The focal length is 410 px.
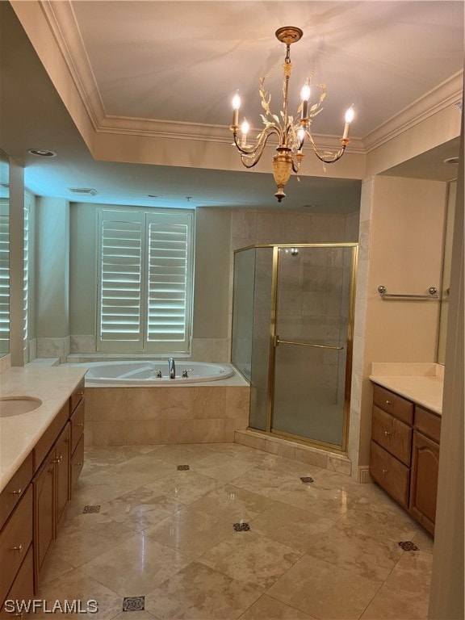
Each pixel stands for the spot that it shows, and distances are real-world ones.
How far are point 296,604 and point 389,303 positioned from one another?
6.52 feet

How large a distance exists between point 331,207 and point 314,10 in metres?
2.84

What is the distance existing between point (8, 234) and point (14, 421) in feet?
5.39

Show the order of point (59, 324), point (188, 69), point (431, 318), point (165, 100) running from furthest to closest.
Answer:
point (59, 324) → point (431, 318) → point (165, 100) → point (188, 69)

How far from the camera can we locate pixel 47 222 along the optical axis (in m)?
4.25

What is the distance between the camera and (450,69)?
199 cm

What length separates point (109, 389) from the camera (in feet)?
11.8

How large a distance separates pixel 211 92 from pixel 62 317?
2.95 meters

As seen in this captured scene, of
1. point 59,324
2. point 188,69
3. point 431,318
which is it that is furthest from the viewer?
point 59,324

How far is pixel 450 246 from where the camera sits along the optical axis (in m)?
2.99

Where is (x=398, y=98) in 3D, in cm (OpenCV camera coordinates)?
(93, -119, 232)

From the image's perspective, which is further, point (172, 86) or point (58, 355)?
point (58, 355)

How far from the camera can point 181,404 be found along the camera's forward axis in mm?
3729

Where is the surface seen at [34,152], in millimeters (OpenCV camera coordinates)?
(-1258, -1002, 2625)

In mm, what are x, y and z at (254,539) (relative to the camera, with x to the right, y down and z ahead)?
(126, 1300, 2340)

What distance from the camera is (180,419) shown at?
373 cm

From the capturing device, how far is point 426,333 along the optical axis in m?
3.07

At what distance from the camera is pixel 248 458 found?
347 cm

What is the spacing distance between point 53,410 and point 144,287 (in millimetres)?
2944

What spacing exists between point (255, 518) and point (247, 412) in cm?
135

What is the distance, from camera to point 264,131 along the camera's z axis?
1.87m

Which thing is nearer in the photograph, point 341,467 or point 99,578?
point 99,578

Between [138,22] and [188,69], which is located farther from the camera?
[188,69]
